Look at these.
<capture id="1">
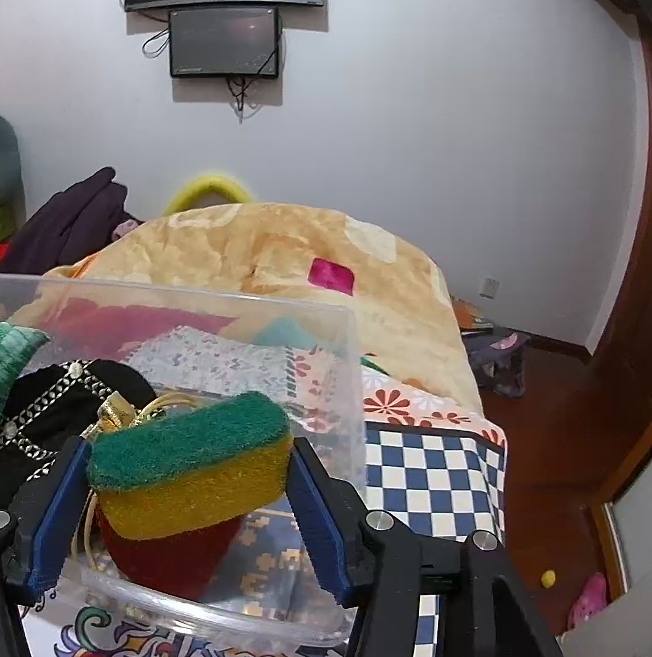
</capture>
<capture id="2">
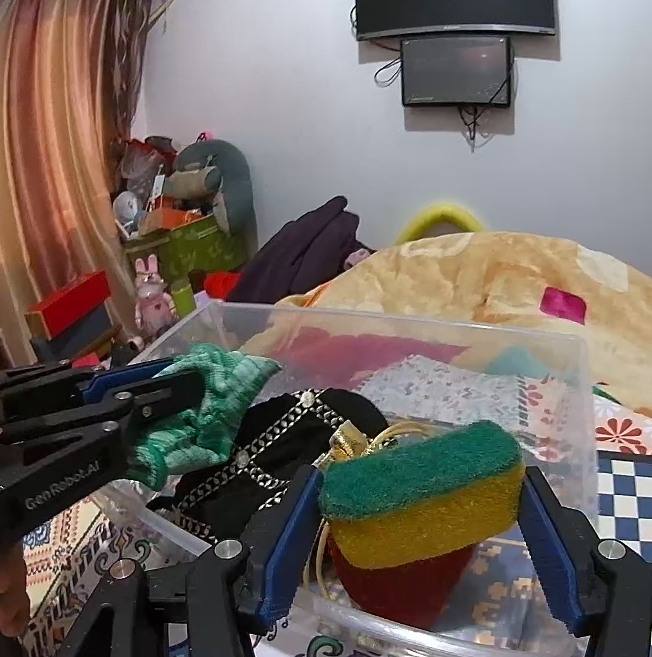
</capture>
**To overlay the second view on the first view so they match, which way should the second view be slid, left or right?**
Left.

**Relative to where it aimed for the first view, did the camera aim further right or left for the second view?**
Left.

